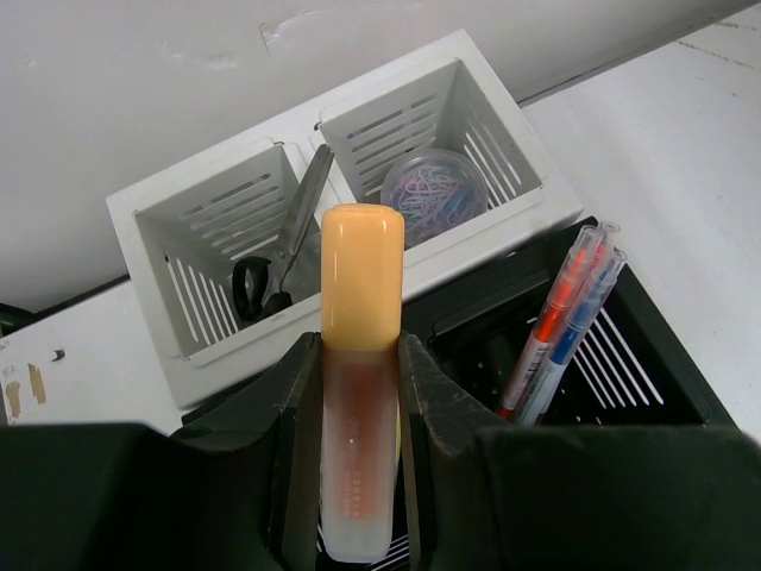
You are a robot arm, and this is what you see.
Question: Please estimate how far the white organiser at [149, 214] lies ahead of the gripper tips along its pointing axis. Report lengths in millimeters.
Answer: About 81 mm.

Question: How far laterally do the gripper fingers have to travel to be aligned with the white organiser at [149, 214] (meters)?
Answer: Left by 0.10 m.

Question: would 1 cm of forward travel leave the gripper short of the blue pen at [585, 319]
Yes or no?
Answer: Yes.

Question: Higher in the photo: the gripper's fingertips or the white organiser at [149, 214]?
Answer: The white organiser at [149, 214].

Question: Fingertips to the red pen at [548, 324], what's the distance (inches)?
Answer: About 3 in.

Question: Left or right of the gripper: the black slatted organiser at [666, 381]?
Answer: Right.

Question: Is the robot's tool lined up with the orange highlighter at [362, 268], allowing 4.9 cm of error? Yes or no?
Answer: Yes.

